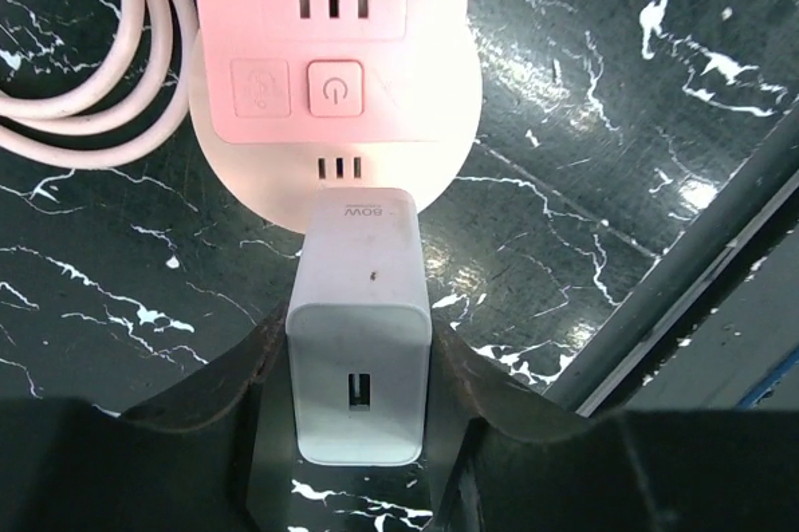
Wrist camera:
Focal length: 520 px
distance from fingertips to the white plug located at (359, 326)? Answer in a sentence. The white plug located at (359, 326) is 0.038 meters away.
